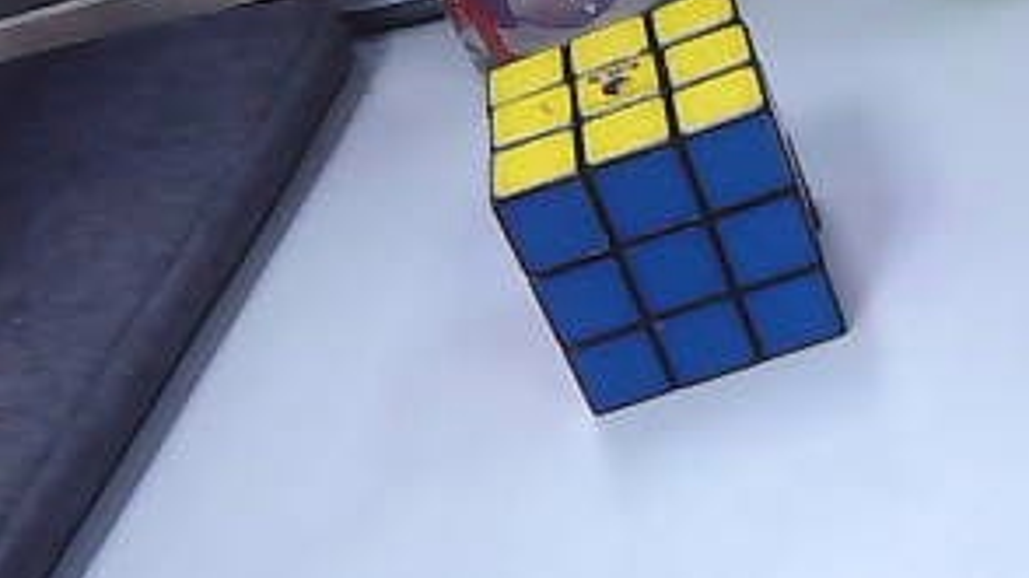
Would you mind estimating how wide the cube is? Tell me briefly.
Looks like 58 mm.
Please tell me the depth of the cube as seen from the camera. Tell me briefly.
307 mm, roughly.
